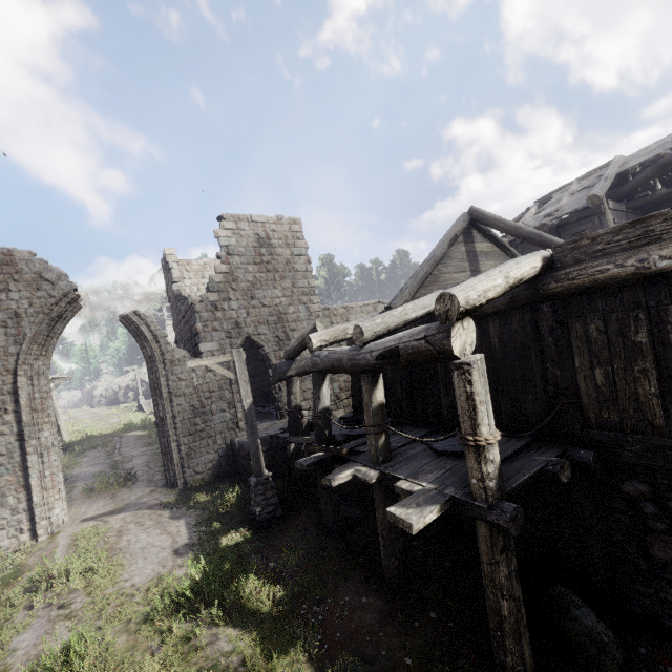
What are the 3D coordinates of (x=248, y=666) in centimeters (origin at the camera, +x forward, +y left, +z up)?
(480, 125, -471)

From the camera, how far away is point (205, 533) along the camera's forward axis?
29.3 feet

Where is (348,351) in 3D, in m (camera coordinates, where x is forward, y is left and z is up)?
(6.76, -0.24, -0.31)

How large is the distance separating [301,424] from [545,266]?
697 cm

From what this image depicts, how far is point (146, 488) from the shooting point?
41.7ft

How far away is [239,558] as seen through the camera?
7.74 metres

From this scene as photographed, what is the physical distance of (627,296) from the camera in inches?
180

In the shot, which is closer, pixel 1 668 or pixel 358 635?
pixel 358 635

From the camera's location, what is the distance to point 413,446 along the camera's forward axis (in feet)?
22.0

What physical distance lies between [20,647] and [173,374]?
26.6 feet

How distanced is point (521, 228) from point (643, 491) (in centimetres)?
889

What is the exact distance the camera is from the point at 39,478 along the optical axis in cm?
1035

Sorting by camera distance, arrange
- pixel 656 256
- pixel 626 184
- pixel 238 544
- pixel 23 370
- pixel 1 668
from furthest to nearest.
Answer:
pixel 626 184 → pixel 23 370 → pixel 238 544 → pixel 1 668 → pixel 656 256

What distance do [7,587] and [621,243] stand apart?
14.2m

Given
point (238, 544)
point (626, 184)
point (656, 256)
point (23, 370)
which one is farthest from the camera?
point (626, 184)

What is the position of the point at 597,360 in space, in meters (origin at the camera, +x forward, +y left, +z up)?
(4.89, -3.82, -0.36)

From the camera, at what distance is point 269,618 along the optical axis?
5883mm

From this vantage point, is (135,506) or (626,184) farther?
(626,184)

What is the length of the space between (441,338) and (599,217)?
16913mm

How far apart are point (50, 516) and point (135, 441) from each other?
36.2ft

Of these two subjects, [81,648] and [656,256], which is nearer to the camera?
[656,256]

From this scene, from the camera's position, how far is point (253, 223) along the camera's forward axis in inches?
630

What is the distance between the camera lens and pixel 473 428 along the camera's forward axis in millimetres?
4230
